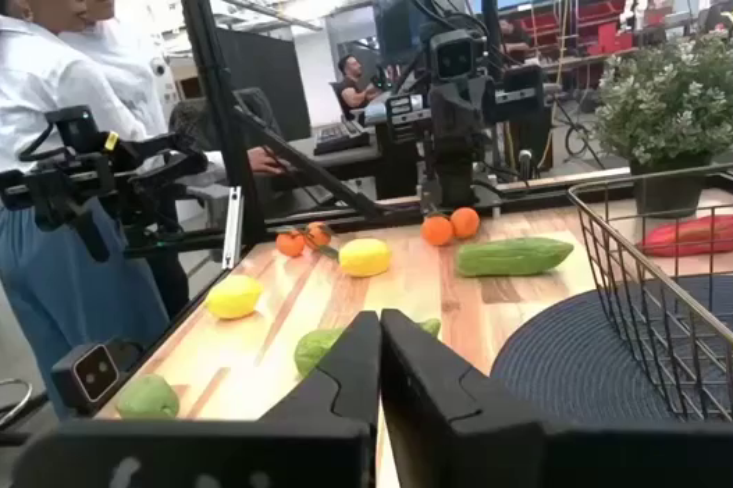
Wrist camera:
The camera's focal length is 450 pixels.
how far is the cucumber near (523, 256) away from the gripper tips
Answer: 16.0 in in a straight line.
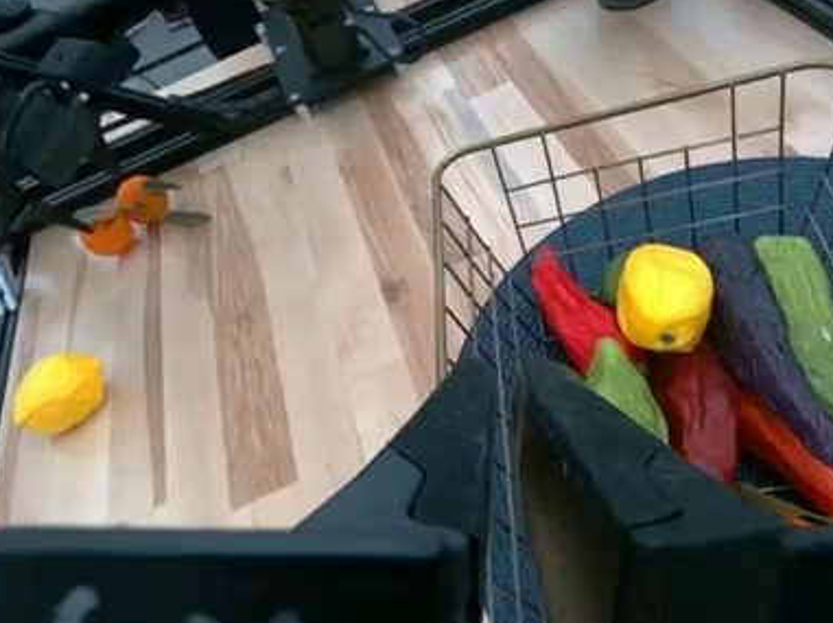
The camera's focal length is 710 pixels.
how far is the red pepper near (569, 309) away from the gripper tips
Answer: 12.6 in in a straight line.
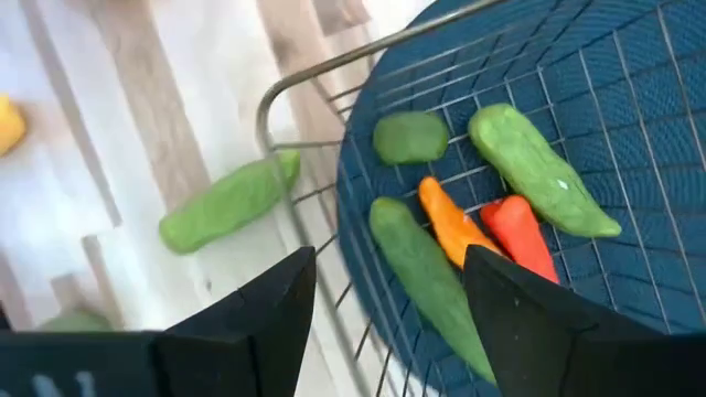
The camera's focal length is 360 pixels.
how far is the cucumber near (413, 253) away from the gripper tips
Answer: 5.9 in in a straight line.
